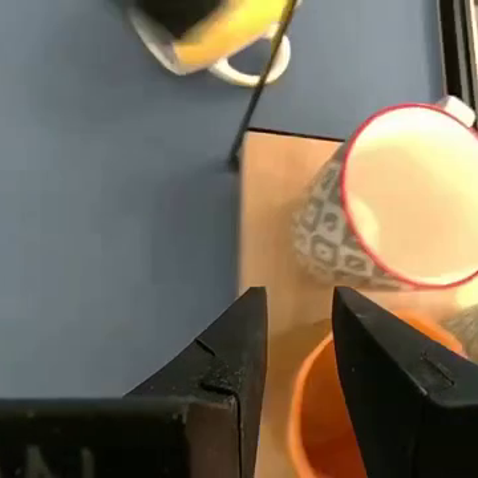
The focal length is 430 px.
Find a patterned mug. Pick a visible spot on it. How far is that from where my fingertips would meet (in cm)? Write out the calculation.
Where the fingertips would meet: at (311, 312), depth ≈ 10.9 cm
Patterned mug: at (401, 213), depth ≈ 18.6 cm
Forward = object depth - fingertip depth = 18.6 - 10.9 = 7.7 cm
Right of the fingertips ≈ 4.6 cm
Down from the fingertips ≈ -3.0 cm
Total distance = √(forward² + right² + down²) = √(7.7² + 4.6² + (-3.0)²) = 9.5 cm
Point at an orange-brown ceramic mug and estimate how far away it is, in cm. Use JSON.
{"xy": [325, 457], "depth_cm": 22.9}
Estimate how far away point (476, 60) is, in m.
0.394
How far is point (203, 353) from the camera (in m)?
0.071
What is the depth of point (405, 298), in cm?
29.2
